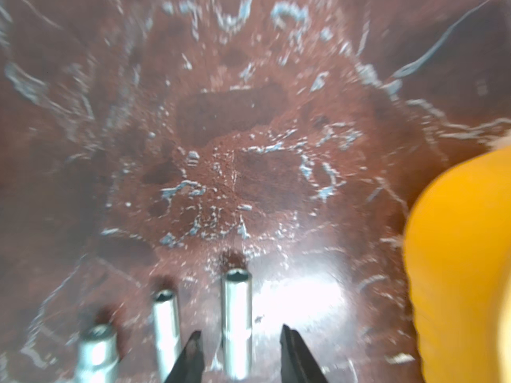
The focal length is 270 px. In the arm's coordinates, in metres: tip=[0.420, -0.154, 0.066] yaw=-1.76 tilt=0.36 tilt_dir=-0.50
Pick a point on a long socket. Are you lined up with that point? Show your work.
Long socket: pixel (237, 321)
Going straight down, the gripper lands at: (236, 297)
Offset right in the image ≈ 0.000 m
Offset up in the image ≈ -0.011 m
Image right, in the arm's axes = (cos(yaw), sin(yaw)) = (cos(-1.76), sin(-1.76)) = (-0.188, -0.982)
Image up, in the arm's axes = (-sin(yaw), cos(yaw)) = (0.982, -0.188)
Move = offset right × image right + offset up × image up = 0.000 × (-0.188, -0.982) + (-0.011) × (0.982, -0.188) = (-0.011, 0.002) m
Target = tip + move = (0.420, -0.154) + (-0.011, 0.002) = (0.409, -0.152) m
Length of the move = √((-0.011)² + 0.002²) = 0.011 m
Lined up (within 0.02 m)? 0.011 < 0.02, so yes
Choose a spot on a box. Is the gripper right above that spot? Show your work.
Box: pixel (481, 262)
Going straight down, the gripper lands at: (236, 297)
Offset right in the image ≈ 0.077 m
Offset up in the image ≈ 0.029 m
Image right, in the arm's axes = (cos(yaw), sin(yaw)) = (cos(-1.76), sin(-1.76)) = (-0.188, -0.982)
Image up, in the arm's axes = (-sin(yaw), cos(yaw)) = (0.982, -0.188)
Move = offset right × image right + offset up × image up = 0.077 × (-0.188, -0.982) + 0.029 × (0.982, -0.188) = (0.014, -0.081) m
Target = tip + move = (0.420, -0.154) + (0.014, -0.081) = (0.434, -0.235) m
Length of the move = √(0.014² + (-0.081)²) = 0.082 m
Lined up (within 0.02 m)? 0.082 ≥ 0.02, so no
